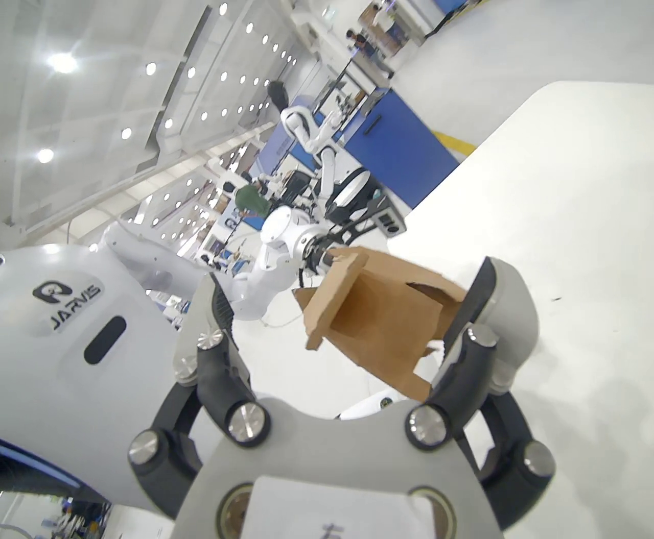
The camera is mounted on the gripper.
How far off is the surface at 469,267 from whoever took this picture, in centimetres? The depth is 49.2 centimetres.
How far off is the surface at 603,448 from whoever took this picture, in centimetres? The depth is 23.3 centimetres.
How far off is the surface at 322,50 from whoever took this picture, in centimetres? The depth is 541.7 centimetres.
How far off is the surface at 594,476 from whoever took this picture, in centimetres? The depth is 22.5 centimetres.
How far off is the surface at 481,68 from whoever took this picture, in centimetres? The depth is 244.5 centimetres.
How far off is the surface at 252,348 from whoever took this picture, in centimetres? The depth is 310.6 centimetres.
